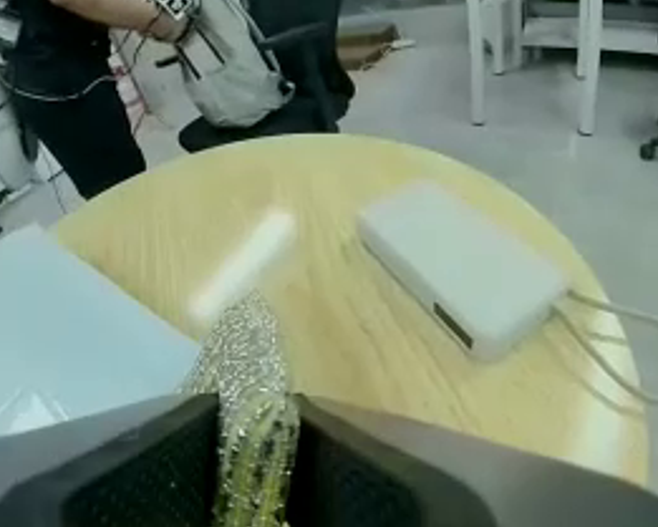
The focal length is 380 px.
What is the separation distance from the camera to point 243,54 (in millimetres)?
1051

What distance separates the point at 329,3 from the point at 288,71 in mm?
287

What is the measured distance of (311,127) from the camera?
120.4 centimetres

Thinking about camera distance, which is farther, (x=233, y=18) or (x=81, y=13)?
(x=233, y=18)

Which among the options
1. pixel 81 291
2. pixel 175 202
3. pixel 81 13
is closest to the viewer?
pixel 81 291

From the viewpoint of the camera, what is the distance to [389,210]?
29.8 centimetres

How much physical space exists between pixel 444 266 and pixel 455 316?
0.04 metres

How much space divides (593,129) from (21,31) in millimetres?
2366

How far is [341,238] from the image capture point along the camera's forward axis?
327 millimetres

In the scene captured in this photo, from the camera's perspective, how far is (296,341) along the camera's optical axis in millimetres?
267

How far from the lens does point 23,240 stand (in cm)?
28.6

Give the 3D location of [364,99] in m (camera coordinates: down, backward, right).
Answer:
(-1.098, -2.459, 0.265)

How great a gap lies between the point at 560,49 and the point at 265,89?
2.66 meters

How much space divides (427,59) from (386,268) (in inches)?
120.81

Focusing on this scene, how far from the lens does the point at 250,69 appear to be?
3.566ft

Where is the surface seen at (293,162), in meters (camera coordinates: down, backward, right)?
(-0.116, -0.429, -0.039)

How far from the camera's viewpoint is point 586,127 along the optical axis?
5.460ft

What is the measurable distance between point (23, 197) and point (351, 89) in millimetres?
2875

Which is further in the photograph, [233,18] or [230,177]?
[233,18]

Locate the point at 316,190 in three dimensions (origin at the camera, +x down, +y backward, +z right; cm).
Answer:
(-7.3, -38.1, -1.2)

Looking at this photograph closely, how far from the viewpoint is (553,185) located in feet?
4.95

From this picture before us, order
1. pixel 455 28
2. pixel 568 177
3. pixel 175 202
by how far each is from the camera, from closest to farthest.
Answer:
pixel 175 202 < pixel 568 177 < pixel 455 28

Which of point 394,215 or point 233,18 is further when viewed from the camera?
point 233,18
